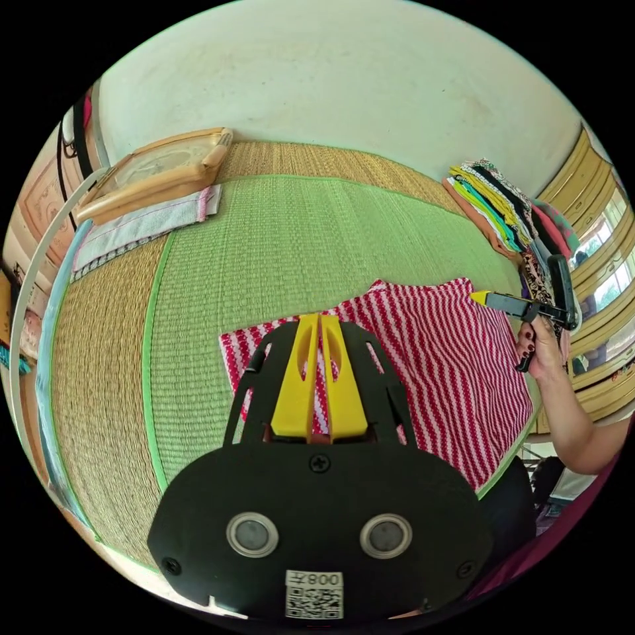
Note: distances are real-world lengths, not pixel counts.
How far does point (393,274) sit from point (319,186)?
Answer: Approximately 316mm
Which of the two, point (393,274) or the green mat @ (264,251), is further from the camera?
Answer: Point (393,274)
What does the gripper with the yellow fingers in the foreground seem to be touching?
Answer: Red and white striped fabric
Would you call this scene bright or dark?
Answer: Bright
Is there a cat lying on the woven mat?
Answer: No, there is no cat on the mat.
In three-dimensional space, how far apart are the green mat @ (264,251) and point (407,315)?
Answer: Approximately 281mm
